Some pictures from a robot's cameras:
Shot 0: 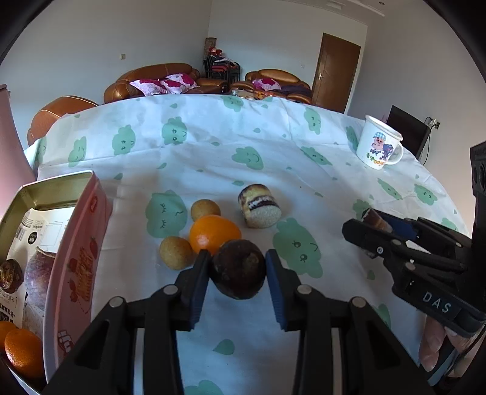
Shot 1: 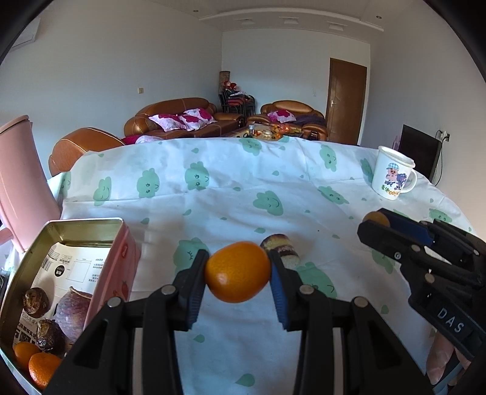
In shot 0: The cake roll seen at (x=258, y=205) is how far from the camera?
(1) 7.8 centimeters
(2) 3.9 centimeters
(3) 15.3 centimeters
3
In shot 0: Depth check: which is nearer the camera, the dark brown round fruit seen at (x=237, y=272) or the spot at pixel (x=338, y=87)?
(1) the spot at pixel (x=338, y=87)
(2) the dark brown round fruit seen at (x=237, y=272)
2
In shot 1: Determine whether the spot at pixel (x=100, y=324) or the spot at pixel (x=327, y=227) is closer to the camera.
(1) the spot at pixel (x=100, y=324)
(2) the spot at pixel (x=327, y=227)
1
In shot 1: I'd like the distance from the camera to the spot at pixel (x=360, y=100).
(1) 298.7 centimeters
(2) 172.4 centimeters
1
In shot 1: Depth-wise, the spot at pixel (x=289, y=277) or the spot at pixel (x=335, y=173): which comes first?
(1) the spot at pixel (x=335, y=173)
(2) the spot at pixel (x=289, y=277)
2
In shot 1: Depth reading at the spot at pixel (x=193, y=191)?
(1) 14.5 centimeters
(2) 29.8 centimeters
2
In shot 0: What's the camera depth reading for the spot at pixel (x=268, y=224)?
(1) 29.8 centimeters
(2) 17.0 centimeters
2
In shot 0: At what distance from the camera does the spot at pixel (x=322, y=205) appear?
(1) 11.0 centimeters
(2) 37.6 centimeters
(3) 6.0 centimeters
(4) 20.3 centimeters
4
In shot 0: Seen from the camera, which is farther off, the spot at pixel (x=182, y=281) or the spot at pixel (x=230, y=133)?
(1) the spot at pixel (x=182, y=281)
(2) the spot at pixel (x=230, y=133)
2
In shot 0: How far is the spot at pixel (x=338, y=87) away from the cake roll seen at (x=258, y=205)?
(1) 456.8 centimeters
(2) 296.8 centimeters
1
